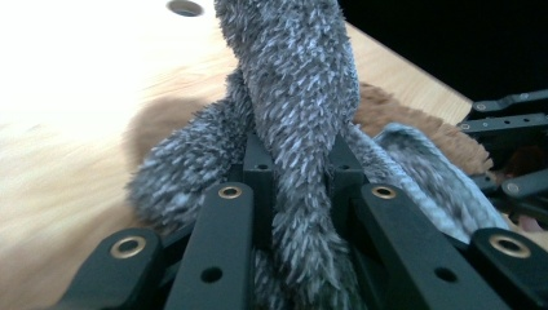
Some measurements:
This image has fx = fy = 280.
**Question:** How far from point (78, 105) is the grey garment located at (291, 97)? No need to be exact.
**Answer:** Straight line: 23 centimetres.

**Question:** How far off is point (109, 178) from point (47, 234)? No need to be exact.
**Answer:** It comes to 5 centimetres.

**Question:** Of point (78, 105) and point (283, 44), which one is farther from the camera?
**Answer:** Point (78, 105) is further.

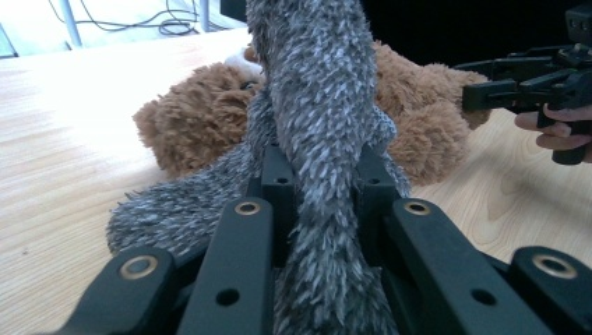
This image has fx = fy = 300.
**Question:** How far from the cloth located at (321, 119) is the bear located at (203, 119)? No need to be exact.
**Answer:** Straight line: 16 centimetres.

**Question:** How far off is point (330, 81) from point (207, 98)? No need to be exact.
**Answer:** It comes to 16 centimetres.

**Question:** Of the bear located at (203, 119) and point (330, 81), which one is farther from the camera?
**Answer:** The bear located at (203, 119) is further.

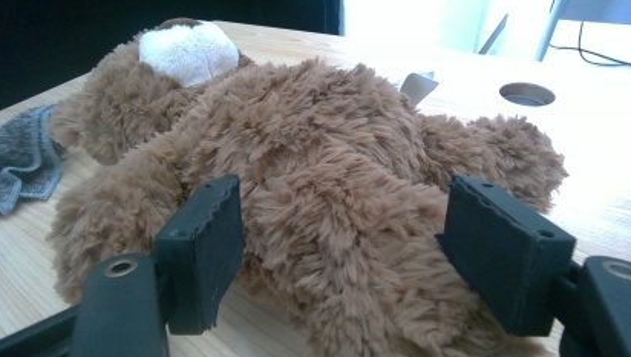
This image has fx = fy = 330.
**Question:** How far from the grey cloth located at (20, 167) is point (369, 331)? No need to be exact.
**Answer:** Straight line: 34 centimetres.

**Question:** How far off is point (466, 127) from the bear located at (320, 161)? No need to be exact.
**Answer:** It comes to 10 centimetres.

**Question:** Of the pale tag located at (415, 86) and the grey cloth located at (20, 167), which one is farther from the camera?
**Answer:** The grey cloth is further.

